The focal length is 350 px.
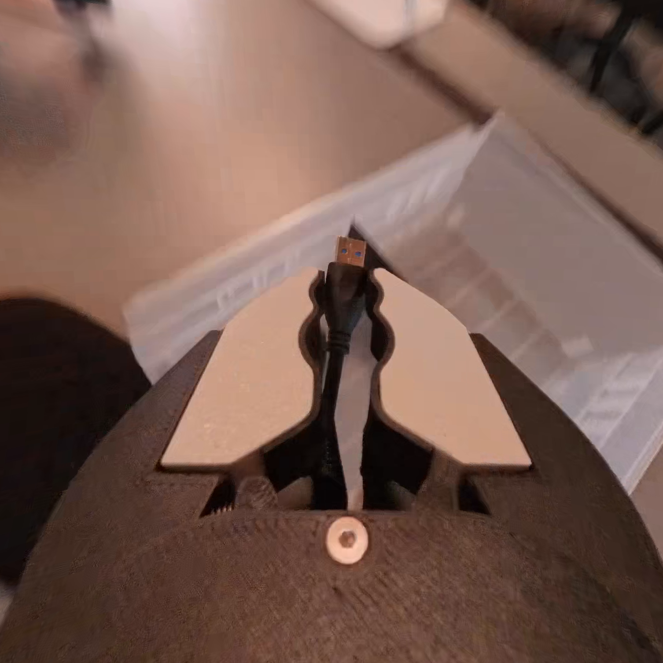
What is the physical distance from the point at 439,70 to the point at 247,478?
1.671ft

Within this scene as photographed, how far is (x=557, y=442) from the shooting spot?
6.9 cm

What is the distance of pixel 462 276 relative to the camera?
1.036ft

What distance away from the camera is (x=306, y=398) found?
0.257ft

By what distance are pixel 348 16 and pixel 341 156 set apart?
22.7 centimetres

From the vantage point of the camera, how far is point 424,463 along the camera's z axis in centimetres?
6.9

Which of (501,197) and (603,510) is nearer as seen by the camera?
(603,510)

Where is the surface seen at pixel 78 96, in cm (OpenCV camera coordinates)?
(-22.7, -21.4, 31.0)

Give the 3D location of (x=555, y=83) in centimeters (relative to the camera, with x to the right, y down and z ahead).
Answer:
(30.4, -33.7, 43.3)

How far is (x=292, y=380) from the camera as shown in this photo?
0.269ft

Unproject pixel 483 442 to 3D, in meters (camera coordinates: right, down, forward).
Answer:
(0.029, 0.021, 0.069)

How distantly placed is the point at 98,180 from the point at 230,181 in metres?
0.10

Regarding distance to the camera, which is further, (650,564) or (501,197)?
(501,197)

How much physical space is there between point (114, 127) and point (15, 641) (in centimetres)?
37.1

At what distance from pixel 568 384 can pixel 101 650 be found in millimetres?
327

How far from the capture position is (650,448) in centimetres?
18.4

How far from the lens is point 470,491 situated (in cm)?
6.4

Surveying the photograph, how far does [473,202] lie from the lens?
301 mm

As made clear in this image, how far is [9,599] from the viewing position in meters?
0.21

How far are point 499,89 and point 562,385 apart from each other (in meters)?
0.37
